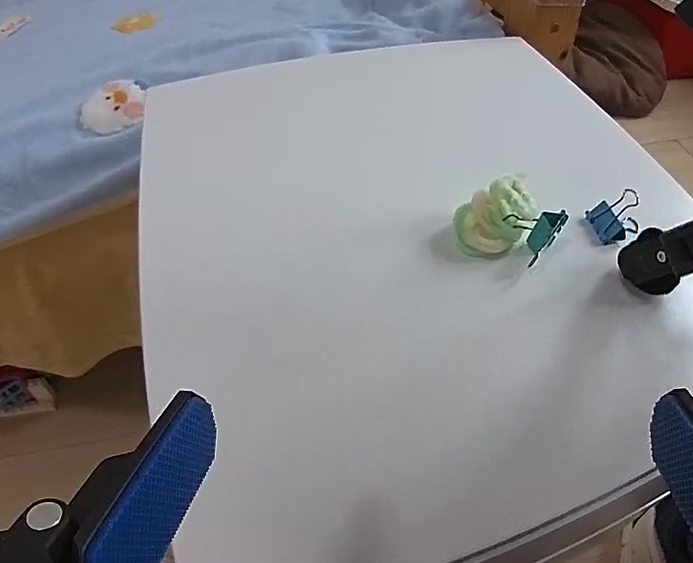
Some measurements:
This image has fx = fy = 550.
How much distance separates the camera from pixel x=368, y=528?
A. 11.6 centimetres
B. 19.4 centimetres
B
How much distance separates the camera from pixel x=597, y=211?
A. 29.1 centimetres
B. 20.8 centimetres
A
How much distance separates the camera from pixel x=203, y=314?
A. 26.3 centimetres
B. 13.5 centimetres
A
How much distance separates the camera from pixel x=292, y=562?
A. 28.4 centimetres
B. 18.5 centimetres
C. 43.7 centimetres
B
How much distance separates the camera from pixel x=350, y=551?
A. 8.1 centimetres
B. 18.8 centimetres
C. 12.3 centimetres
B
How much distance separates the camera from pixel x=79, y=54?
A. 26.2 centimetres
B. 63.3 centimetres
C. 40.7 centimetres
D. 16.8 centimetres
B
